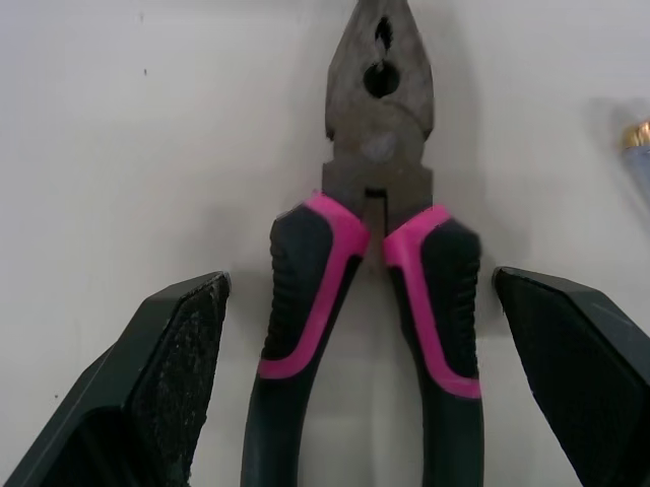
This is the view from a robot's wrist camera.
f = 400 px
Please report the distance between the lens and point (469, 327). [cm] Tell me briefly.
It's about 9.0 centimeters away.
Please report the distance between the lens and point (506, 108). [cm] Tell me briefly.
It's about 11.5 centimeters away.
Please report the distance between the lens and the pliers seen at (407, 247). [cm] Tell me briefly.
It's about 9.0 centimeters away.
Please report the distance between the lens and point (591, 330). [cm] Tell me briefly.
It's about 6.6 centimeters away.
